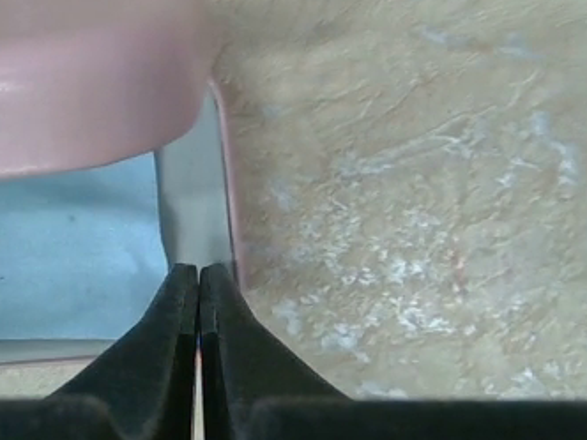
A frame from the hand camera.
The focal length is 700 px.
- What depth would a depth sensor at the camera report for the point at (329, 62)? I need it in inches. Tell me briefly.
- It's roughly 6.1 inches from the lens.
- Find the depth of the point at (287, 147). I need it in inches. Tell me briefly.
- About 6.3 inches from the camera.
- Checking: how far is the point at (280, 174) from my camera right now? I need it in inches. Tell me briefly.
- About 6.4 inches from the camera.
- What's the distance to the point at (223, 166) from the camera position? I need it in inches. Tell me briefly.
- Approximately 6.0 inches.
- i need the depth for the point at (347, 89)
I need it in inches. Tell me briefly.
- I'd say 6.2 inches.
